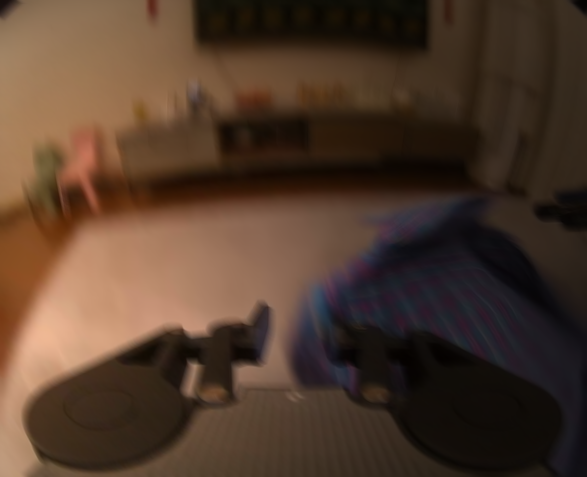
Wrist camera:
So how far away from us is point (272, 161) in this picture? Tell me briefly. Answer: Roughly 149.5 centimetres.
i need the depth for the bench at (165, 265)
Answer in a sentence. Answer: That's 40.7 centimetres.
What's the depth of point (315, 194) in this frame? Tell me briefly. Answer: Approximately 151.3 centimetres.
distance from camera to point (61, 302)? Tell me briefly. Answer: Close to 33.6 centimetres.
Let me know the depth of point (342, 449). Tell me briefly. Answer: Roughly 4.7 centimetres from the viewpoint.
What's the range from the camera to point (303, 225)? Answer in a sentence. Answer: That's 48.4 centimetres.
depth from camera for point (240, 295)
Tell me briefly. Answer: Around 35.8 centimetres.
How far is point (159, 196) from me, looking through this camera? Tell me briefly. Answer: About 163.8 centimetres from the camera.
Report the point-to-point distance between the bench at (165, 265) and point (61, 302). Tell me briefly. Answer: Somewhere around 21.3 centimetres.
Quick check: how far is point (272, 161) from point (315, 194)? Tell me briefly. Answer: roughly 30.7 centimetres
